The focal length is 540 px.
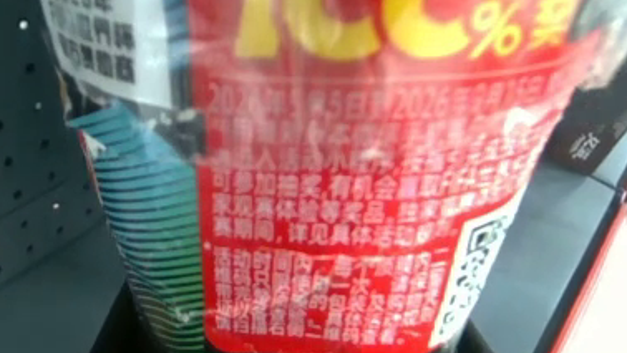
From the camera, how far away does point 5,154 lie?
28.5 cm

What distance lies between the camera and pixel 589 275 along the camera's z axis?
45.8 centimetres

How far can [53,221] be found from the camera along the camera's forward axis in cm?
33.6

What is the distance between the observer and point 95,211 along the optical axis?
36.7cm

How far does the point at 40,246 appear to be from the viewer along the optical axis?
1.092 feet

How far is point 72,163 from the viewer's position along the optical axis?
1.089 ft

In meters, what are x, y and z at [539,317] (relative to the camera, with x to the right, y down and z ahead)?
(0.163, 0.104, 0.416)

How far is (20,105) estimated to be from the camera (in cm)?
28.1

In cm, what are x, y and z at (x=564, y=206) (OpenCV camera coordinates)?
(22.4, 2.9, 53.2)

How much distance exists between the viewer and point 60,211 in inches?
13.32

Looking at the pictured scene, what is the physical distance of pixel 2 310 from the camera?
0.293 metres

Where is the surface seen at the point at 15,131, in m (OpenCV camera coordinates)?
(-0.167, -0.026, 0.286)
